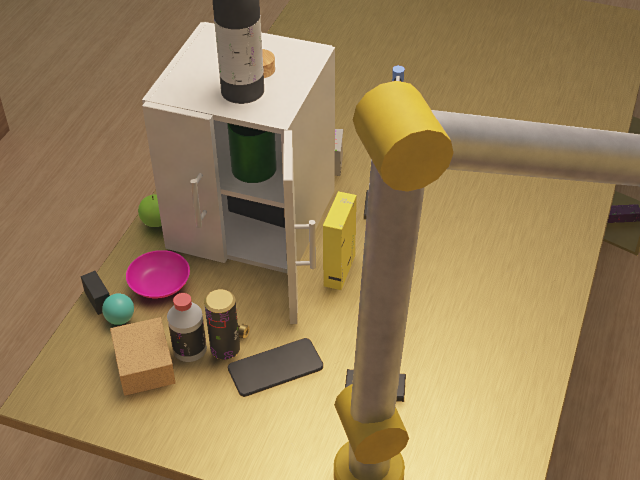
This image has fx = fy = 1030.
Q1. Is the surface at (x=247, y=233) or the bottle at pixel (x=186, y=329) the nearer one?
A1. bottle at pixel (x=186, y=329)

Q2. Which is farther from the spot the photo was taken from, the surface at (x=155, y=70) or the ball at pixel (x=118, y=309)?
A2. surface at (x=155, y=70)

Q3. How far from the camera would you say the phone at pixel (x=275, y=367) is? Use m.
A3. 1.80

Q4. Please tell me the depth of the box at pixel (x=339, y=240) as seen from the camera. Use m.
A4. 1.84

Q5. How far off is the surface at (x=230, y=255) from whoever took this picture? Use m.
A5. 1.99

